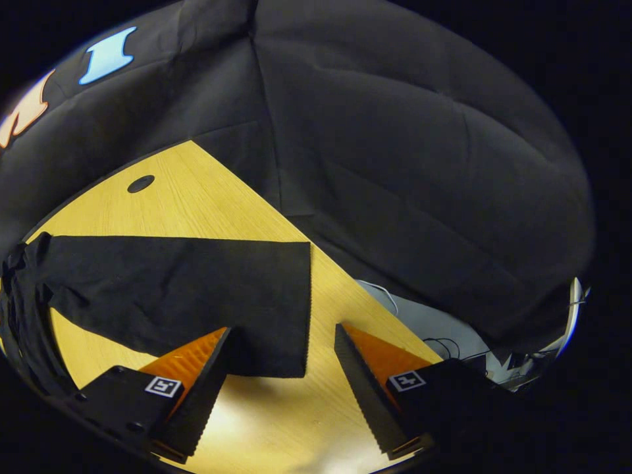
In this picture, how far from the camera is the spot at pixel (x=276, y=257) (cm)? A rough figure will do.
18 cm.
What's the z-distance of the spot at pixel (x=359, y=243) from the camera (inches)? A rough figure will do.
34 in.
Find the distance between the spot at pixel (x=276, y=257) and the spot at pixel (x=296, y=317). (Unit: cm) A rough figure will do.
6 cm.
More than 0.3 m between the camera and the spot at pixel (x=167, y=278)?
No.
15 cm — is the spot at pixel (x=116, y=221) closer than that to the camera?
No.
